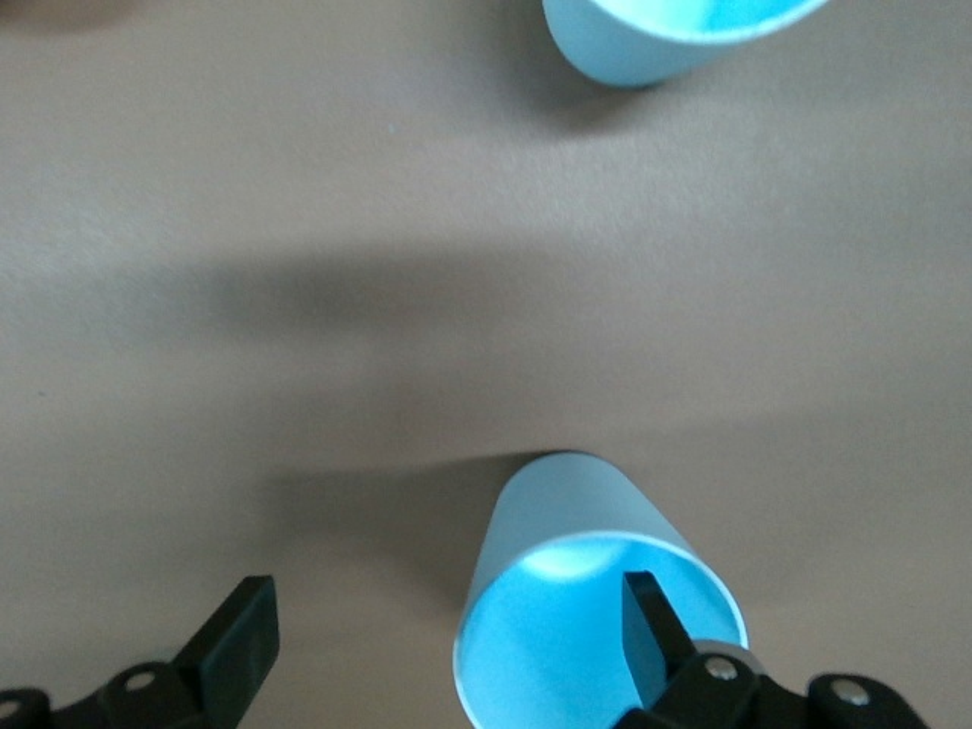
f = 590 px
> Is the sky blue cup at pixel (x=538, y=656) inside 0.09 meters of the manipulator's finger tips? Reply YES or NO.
YES
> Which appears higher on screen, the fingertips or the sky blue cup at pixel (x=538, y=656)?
the fingertips
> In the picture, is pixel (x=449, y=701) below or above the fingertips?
below
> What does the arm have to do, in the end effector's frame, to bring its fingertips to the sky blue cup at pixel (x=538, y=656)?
right 0.027 meters, down 0.042 meters, forward 0.029 meters
